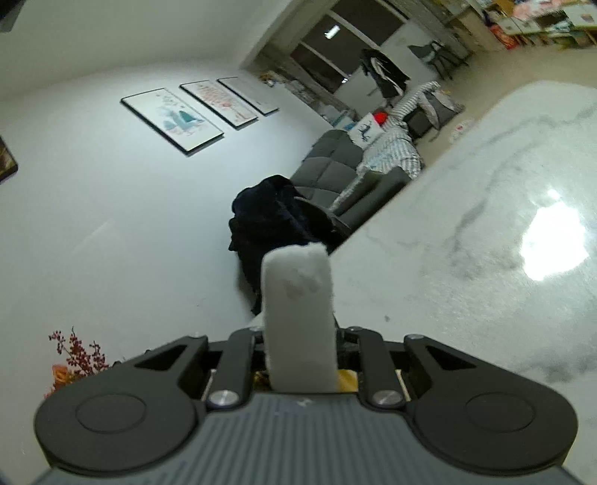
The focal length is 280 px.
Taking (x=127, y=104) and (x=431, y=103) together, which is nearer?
(x=127, y=104)

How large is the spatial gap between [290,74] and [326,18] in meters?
1.230

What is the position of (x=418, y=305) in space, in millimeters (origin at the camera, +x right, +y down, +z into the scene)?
(95, 48, 222)

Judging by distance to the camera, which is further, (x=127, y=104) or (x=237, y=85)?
(x=237, y=85)

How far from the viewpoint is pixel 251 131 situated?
2330 millimetres

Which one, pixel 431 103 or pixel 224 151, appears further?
pixel 431 103

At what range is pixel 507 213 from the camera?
18.7 centimetres

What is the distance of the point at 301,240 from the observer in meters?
1.128

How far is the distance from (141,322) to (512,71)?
3448mm

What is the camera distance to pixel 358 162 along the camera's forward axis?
8.628 ft

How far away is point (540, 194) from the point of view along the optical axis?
0.161 metres

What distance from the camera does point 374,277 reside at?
312 millimetres

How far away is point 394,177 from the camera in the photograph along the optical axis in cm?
114.3

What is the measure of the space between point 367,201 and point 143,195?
3.642ft

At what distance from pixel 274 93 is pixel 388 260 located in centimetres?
378.5

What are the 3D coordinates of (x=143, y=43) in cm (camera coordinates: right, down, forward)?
(-143.1, -179.8, 159.9)

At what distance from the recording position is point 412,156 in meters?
1.637
